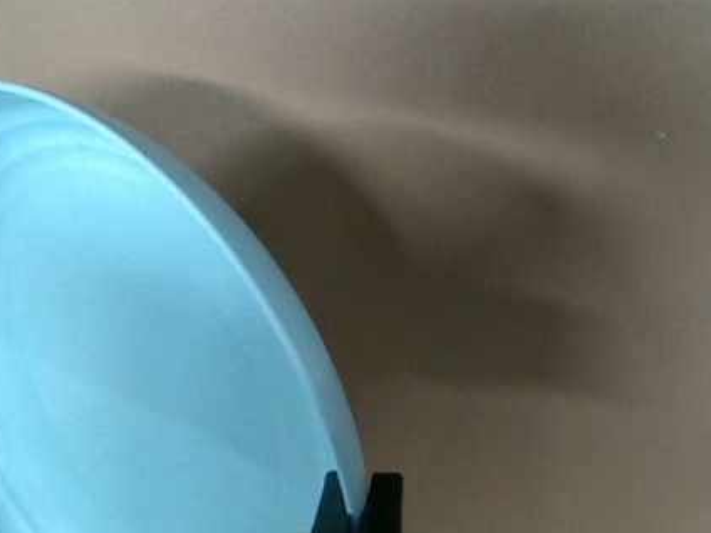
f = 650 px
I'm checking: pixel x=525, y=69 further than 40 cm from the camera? No
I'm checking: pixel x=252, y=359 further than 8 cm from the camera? Yes
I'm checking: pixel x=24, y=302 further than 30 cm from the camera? No
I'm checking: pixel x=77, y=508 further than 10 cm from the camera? Yes
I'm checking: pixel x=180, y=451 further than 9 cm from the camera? Yes
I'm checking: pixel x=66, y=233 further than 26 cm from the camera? No
